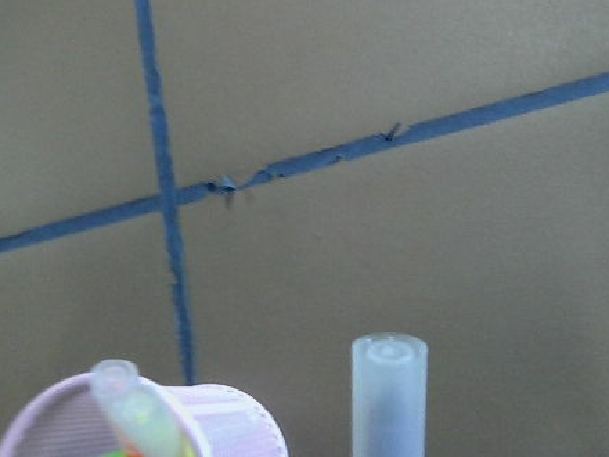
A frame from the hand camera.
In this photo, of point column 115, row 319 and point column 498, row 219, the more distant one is point column 115, row 319.
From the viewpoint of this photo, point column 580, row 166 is 32.0cm away.
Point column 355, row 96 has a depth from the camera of 37.1cm.
